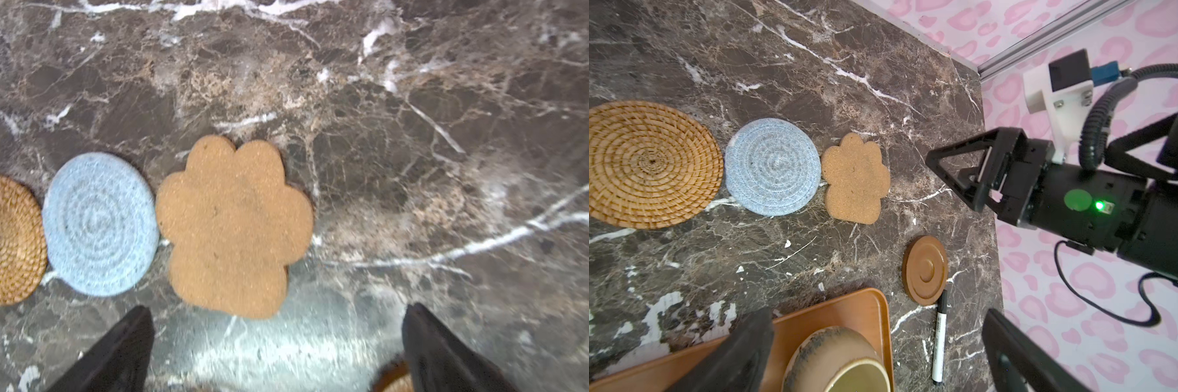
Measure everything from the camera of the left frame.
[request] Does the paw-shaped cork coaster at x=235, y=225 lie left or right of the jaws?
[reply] Left for the paw-shaped cork coaster at x=235, y=225.
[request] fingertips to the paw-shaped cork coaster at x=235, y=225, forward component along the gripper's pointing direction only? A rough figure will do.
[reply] 11cm forward.
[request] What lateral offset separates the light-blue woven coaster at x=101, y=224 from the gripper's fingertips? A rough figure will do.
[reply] Close to 14cm left.
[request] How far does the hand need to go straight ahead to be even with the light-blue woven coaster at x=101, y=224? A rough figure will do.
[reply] Roughly 13cm ahead of the tips.
